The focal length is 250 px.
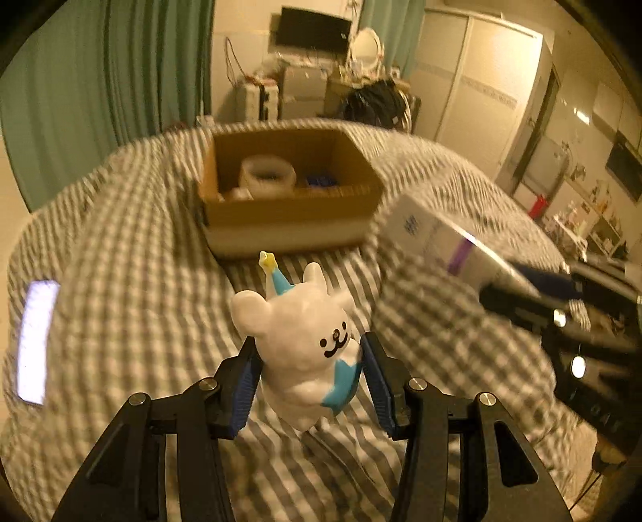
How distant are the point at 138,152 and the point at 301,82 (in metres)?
1.851

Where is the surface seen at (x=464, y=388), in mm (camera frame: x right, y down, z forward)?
(130, 97, 164)

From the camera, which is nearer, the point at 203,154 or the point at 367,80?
the point at 203,154

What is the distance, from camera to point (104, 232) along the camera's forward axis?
191mm

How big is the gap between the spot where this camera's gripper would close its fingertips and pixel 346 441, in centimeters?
11.1

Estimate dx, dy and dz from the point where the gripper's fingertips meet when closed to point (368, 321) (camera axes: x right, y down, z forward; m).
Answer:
(0.069, 0.021, 0.157)

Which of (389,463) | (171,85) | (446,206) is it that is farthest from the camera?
(171,85)

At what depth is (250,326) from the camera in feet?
0.291

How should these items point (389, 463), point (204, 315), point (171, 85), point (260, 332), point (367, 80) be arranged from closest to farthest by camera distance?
point (260, 332) → point (389, 463) → point (204, 315) → point (171, 85) → point (367, 80)

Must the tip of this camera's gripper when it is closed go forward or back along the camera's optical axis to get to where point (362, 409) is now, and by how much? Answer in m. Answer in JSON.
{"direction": "forward", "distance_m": 0.068}

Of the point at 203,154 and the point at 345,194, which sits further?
the point at 203,154

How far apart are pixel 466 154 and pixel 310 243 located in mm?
2622

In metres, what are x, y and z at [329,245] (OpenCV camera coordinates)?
(0.024, -0.039, 0.335)

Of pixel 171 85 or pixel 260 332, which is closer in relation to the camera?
pixel 260 332

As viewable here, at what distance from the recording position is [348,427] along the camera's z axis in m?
0.185

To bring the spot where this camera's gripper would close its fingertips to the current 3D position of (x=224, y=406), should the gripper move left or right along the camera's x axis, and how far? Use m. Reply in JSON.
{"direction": "left", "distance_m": 0.027}

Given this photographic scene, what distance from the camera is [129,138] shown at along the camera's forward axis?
1484 millimetres

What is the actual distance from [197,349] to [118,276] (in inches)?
4.01

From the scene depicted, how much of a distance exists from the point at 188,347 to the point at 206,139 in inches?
18.57

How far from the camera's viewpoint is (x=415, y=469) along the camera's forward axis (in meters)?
0.042

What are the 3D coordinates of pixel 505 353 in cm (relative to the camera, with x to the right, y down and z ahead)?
(17.0, 7.0, 15.9)

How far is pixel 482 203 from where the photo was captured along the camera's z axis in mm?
475

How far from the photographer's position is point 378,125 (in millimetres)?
1313

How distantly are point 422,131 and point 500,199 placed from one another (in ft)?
8.146

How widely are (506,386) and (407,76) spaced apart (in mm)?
3321

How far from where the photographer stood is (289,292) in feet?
0.328

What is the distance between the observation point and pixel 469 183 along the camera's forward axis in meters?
0.468
